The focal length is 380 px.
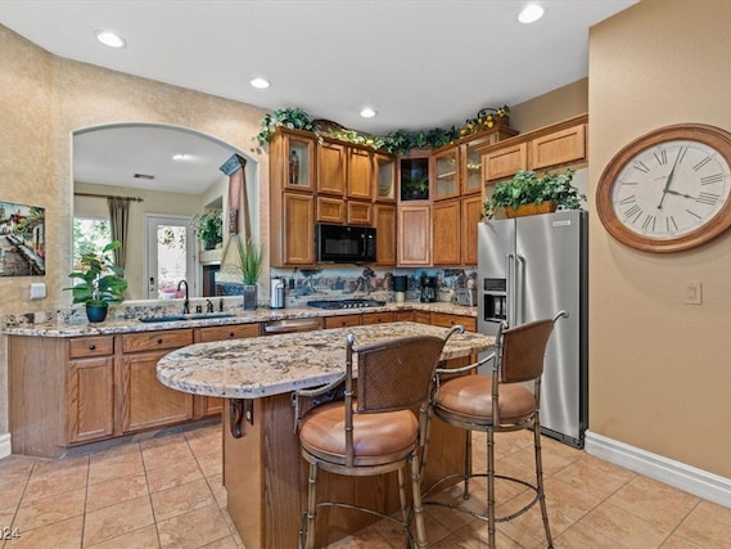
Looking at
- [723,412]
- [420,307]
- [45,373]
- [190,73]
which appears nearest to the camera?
[723,412]

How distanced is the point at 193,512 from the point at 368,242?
10.1ft

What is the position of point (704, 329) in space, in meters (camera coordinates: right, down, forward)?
(1.97, 0.32, 2.26)

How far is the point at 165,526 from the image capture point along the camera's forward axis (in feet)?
6.42

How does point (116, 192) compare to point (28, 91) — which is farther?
point (116, 192)

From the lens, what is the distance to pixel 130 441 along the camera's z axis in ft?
9.72

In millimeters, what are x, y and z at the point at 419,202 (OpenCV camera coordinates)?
(658, -884, 4689)

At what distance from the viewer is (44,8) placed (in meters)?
2.47

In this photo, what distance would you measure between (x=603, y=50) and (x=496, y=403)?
104 inches

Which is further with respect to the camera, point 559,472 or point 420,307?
point 420,307

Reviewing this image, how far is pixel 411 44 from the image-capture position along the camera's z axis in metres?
2.93

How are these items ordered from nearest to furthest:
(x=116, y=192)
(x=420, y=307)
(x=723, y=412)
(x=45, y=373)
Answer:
(x=723, y=412) < (x=45, y=373) < (x=420, y=307) < (x=116, y=192)

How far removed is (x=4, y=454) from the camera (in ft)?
8.76

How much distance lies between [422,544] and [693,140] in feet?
8.57

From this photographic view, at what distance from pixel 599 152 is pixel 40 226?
4.21m

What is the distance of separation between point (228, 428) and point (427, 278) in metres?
3.48

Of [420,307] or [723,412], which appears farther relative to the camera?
[420,307]

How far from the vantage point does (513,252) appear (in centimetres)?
322

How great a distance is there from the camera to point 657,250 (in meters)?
2.42

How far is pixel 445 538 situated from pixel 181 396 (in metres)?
2.24

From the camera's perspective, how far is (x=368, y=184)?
177 inches

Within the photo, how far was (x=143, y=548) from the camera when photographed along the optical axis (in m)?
1.79

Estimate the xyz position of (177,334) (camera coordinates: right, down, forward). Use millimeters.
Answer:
(-1506, 483, 3035)
